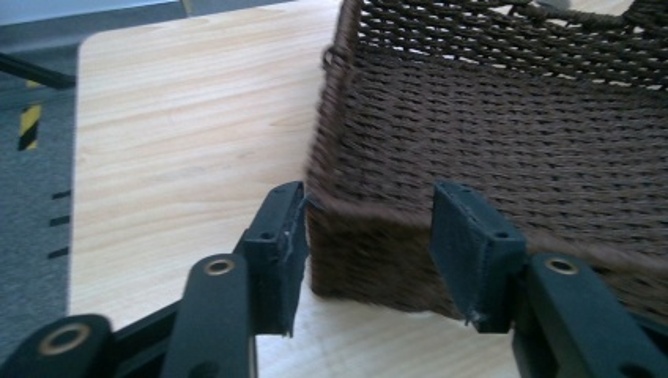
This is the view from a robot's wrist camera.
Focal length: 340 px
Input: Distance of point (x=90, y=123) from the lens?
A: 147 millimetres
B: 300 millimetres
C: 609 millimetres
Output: B
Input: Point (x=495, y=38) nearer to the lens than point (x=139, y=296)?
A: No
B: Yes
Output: A
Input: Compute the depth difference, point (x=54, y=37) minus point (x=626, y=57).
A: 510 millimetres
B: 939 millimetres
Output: B
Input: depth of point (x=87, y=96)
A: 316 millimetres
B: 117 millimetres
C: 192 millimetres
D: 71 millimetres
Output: A
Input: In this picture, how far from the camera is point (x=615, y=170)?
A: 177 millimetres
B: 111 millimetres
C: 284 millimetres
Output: C
